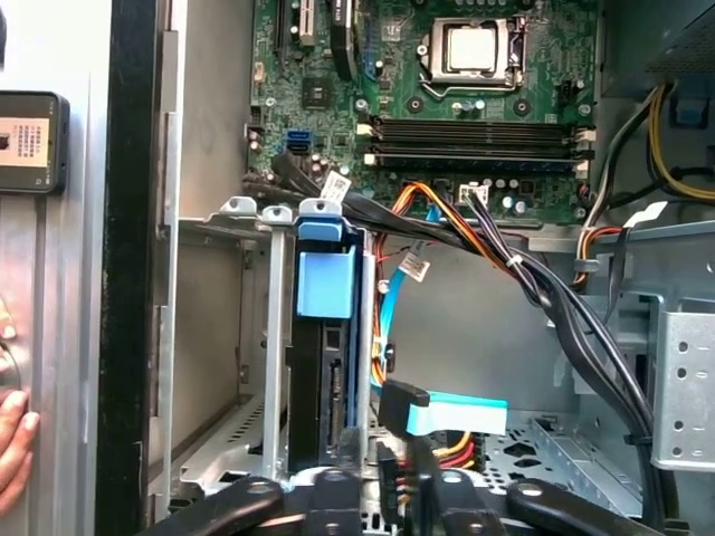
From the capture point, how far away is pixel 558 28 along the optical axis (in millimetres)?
308

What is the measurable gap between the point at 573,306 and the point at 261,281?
0.216 m

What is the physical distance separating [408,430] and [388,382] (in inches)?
0.70

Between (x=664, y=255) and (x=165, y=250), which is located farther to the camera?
(x=664, y=255)

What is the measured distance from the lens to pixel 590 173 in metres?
0.309

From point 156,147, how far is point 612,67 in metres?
0.302

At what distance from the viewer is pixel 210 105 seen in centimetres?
25.8

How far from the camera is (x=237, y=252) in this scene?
323 mm

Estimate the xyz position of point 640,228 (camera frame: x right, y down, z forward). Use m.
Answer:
(0.158, -0.025, 0.244)

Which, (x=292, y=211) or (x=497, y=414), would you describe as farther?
(x=292, y=211)

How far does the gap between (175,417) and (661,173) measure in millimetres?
318

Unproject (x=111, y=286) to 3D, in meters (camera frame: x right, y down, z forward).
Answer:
(-0.094, 0.005, 0.167)

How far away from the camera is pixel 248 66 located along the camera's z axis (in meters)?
0.319

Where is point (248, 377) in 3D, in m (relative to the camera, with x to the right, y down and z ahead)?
(-0.083, 0.080, 0.336)

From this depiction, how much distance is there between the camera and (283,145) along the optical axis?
0.321 meters

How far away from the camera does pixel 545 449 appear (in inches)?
11.16

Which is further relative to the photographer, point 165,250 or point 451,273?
point 451,273

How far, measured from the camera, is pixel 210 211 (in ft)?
0.859

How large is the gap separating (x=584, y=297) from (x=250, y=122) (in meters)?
0.253

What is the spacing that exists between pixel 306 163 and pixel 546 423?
26.0 centimetres

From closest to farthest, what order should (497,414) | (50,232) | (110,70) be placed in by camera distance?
(497,414)
(110,70)
(50,232)

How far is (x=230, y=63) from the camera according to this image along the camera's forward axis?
11.25 inches

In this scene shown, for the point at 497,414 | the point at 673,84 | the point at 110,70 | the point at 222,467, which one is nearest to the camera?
the point at 497,414
